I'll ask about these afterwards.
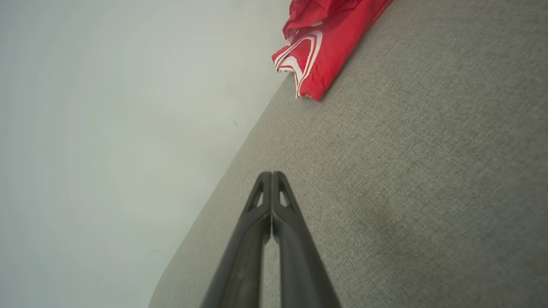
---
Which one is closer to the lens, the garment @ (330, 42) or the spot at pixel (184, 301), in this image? the garment @ (330, 42)
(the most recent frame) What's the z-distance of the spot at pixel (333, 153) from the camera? 18.9 cm
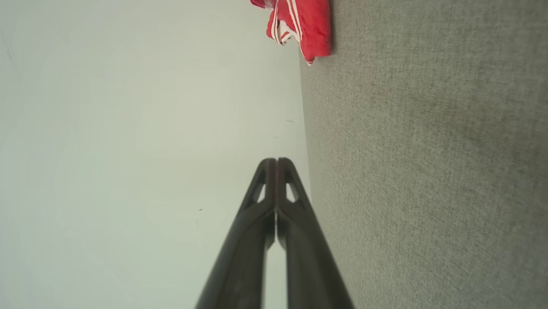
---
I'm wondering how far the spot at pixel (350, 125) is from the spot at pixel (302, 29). 8.3 cm
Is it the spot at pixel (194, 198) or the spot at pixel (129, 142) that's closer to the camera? the spot at pixel (129, 142)
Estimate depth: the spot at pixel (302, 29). 20.8 cm
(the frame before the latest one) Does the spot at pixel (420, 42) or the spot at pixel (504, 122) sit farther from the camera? the spot at pixel (420, 42)
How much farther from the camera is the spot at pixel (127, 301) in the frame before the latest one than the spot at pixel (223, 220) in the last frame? 21.5 cm
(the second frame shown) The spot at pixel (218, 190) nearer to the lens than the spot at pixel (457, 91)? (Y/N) N
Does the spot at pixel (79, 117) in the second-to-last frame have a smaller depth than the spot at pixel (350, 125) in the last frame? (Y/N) N
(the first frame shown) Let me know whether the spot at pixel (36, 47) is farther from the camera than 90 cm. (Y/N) N
